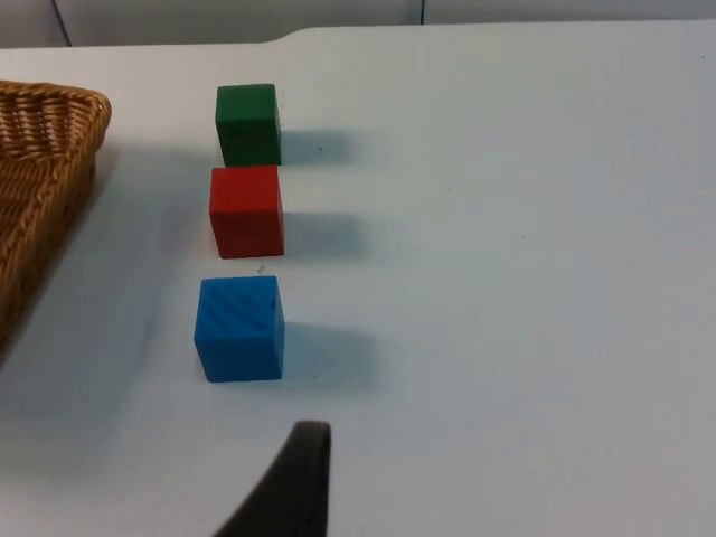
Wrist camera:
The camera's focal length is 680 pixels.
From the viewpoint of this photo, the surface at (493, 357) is 46 centimeters away.
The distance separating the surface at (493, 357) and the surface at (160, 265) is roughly 26 centimeters.
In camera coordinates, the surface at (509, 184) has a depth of 58 centimeters.
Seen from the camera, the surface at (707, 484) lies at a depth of 40 centimeters.
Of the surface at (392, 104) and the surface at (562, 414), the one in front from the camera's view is the surface at (562, 414).
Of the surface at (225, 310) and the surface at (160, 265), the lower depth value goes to the surface at (225, 310).
